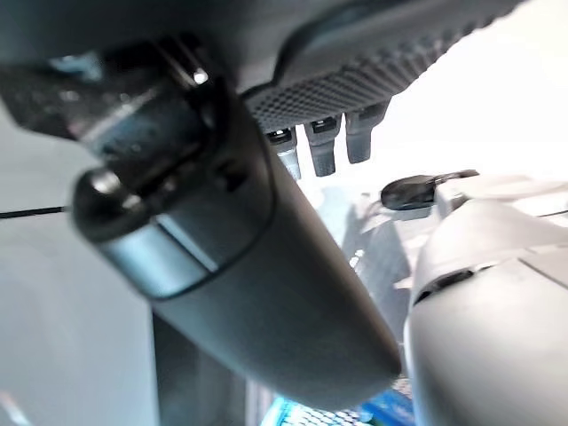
Operator: I want to know how far the spot at pixel (23, 356) is from the camera. Round it. Say it as you would aloud.
Robot: Forty-three centimetres.
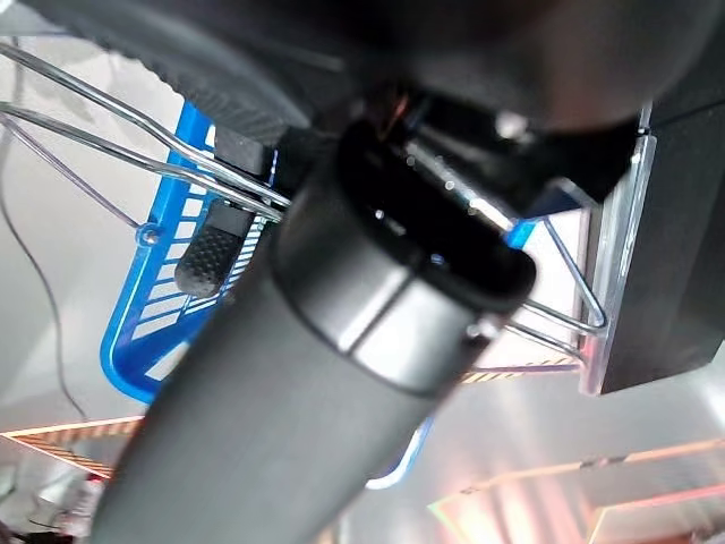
Operator: I want to know how far the spot at pixel (665, 119) is from the camera. Round it. Say it as you would aloud.
Robot: Forty-five centimetres.
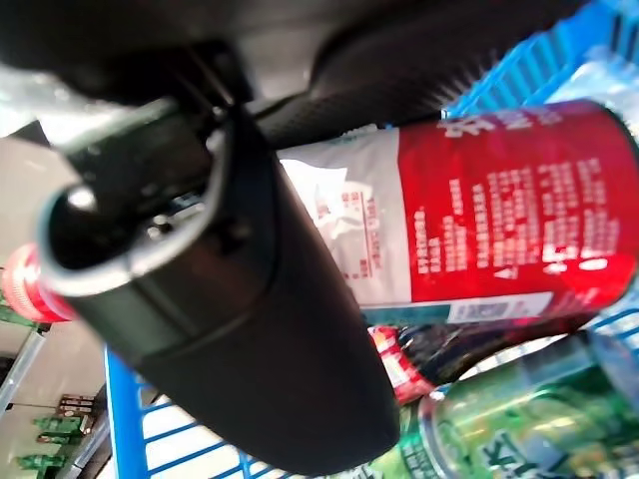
Operator: I want to know how far the spot at pixel (122, 109) is from the camera. Round it. Say it as you would aloud.
Robot: Five centimetres.
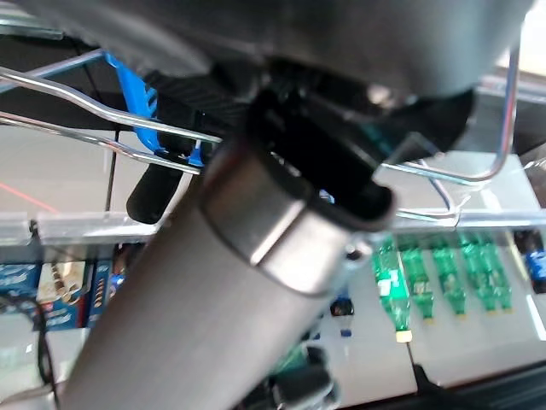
Operator: I want to know how far the spot at pixel (438, 367) is from the camera. Round it. Say it as you would aloud.
Robot: Sixty-eight centimetres.
